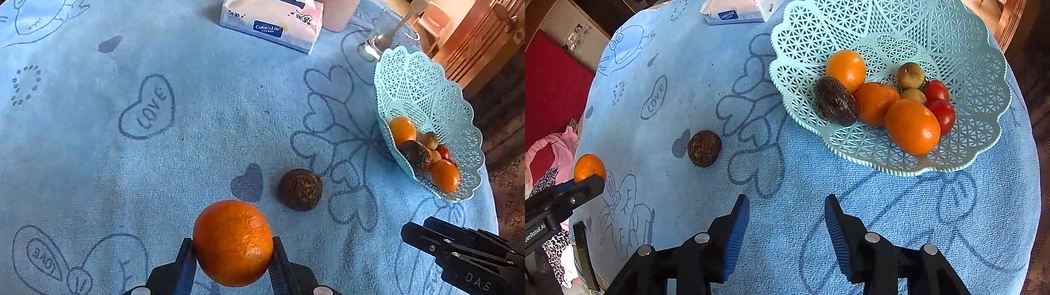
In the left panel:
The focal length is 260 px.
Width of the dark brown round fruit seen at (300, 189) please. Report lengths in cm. 4.0 cm.
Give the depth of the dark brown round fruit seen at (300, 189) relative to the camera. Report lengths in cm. 21.8 cm.
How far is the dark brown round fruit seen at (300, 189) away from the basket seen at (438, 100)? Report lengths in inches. 11.6 in.
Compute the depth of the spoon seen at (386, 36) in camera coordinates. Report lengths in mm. 301 mm.
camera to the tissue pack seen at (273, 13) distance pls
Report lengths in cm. 26.5 cm.
